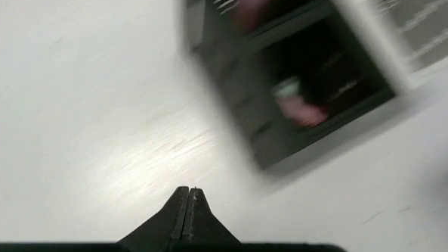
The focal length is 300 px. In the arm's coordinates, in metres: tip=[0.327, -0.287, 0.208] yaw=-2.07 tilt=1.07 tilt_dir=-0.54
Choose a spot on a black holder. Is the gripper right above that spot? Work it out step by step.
Black holder: pixel (267, 128)
Spot straight below the gripper: (185, 207)
Offset right in the picture ≈ 0.077 m
Offset up in the picture ≈ 0.073 m
Picture right, in the arm's axes = (cos(yaw), sin(yaw)) = (cos(-2.07), sin(-2.07)) = (-0.479, -0.878)
Picture up, in the arm's axes = (-sin(yaw), cos(yaw)) = (0.878, -0.479)
Move = offset right × picture right + offset up × picture up = 0.077 × (-0.479, -0.878) + 0.073 × (0.878, -0.479) = (0.027, -0.103) m
Target = tip + move = (0.327, -0.287) + (0.027, -0.103) = (0.354, -0.390) m
Distance to move = √(0.027² + (-0.103)²) = 0.106 m
Lined up (within 0.02 m)? 0.106 ≥ 0.02, so no
